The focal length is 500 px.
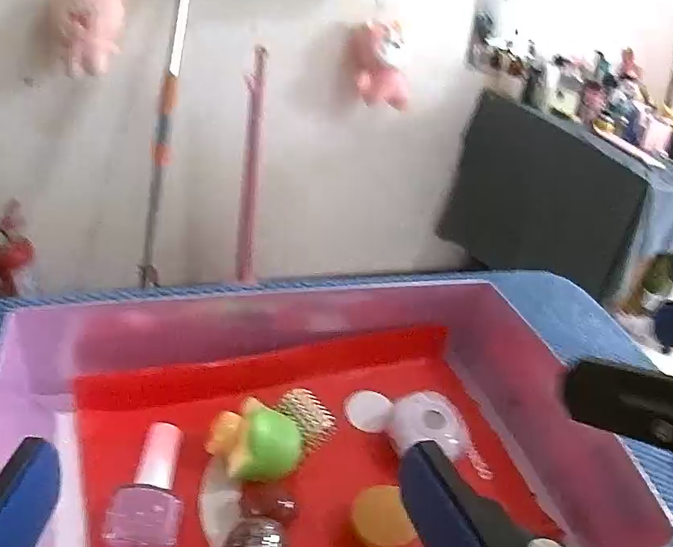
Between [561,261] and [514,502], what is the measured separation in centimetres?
114.4

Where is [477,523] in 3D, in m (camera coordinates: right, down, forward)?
(0.028, 0.044, 0.081)

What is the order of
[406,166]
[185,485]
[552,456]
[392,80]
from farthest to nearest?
[406,166]
[392,80]
[552,456]
[185,485]

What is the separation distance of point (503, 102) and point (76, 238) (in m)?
1.308

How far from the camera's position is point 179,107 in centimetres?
114.9

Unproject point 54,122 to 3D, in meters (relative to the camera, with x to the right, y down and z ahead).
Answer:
(-0.663, -0.386, 1.035)

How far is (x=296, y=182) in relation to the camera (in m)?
1.403

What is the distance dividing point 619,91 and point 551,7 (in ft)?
1.232

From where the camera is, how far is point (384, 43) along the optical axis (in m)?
1.202

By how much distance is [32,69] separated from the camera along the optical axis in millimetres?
945

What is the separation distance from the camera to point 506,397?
32.4 cm

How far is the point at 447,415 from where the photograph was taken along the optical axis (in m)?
0.285

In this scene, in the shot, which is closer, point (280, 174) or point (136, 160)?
point (136, 160)

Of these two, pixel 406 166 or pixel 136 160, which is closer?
pixel 136 160

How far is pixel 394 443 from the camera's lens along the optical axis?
0.920ft

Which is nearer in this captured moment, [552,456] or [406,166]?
[552,456]

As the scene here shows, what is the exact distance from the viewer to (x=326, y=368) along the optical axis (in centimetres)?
32.0

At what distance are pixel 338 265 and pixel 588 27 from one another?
1339mm

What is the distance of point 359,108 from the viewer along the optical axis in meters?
1.359

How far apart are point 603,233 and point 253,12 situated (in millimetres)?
1010

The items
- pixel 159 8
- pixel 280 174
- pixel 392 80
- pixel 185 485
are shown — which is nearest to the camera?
pixel 185 485

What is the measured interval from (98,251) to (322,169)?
0.677 m

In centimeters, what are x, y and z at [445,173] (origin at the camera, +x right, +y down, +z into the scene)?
(37.0, -33.1, 161.6)
